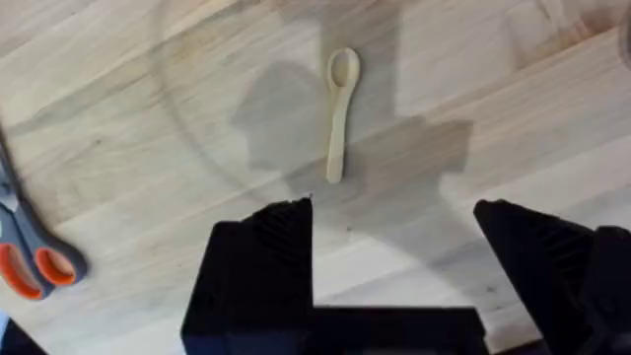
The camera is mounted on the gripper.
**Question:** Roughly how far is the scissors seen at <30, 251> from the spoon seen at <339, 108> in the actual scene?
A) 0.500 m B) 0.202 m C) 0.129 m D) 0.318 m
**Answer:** D)

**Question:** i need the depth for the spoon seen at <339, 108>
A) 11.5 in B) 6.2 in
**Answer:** A)

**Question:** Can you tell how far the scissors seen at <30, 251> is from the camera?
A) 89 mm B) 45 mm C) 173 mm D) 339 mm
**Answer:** D)

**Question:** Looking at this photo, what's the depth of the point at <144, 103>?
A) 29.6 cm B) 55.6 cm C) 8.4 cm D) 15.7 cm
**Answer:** A)

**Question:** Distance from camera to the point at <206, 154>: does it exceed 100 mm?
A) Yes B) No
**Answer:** A)

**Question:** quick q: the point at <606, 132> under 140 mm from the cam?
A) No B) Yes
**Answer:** A)

